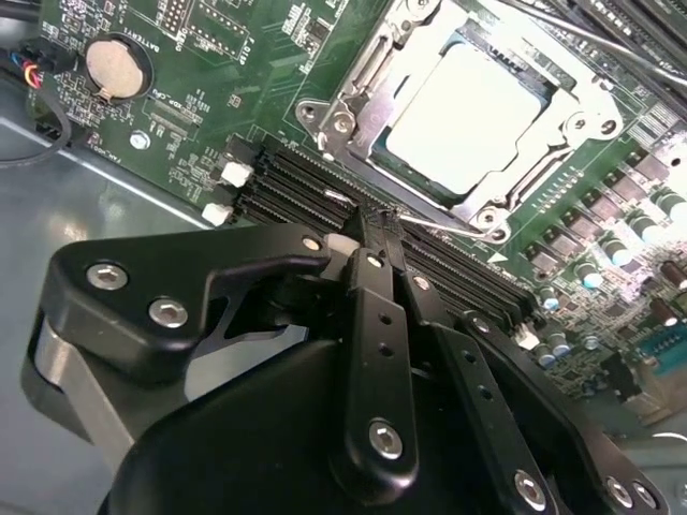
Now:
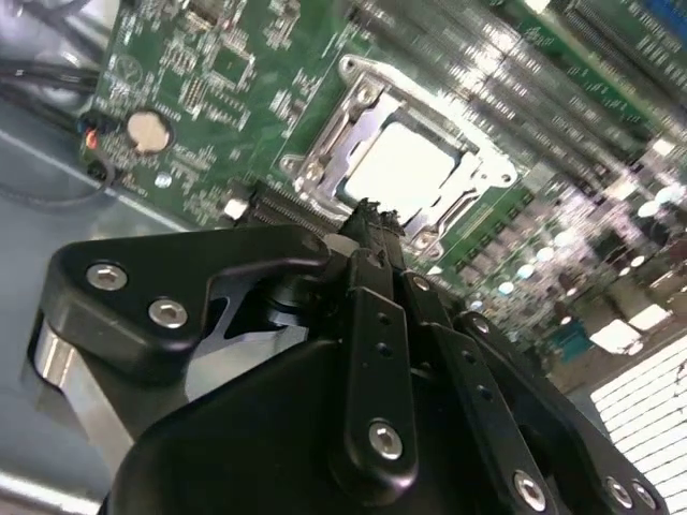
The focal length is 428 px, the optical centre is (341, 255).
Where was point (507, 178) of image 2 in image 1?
[611, 126]
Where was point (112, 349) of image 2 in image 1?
on the gripper
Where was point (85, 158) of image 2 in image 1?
[35, 111]
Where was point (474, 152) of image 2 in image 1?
[569, 89]
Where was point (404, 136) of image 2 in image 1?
[472, 65]
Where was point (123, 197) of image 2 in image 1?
[89, 164]
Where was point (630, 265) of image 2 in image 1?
out of view
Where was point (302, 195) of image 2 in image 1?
[326, 156]
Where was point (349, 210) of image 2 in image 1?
[389, 176]
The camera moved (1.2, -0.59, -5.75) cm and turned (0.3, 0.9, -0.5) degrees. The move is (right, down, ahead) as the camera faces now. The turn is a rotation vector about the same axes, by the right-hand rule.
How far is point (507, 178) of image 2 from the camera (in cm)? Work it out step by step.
In image 1: (611, 126)
Lens distortion: small
Corrected for the turn = (611, 126) rotated by (-0.3, -0.9, 0.5) degrees = (602, 132)
Shift in x = 602 − 507 = 95 px
Pixels from centre = 602 − 341 = 261 px
Depth = (focal length × move right − pixels from centre × move ahead) / shift = (428 × 1.2 − 261 × (-5.75)) / 95 = (513.6 − (-1500.75)) / 95 = 2014.35 / 95 = 21.2 cm
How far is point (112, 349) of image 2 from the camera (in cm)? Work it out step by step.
In image 1: it moves with the camera, so can't triangulate
Estimated depth ≈ 6.7 cm
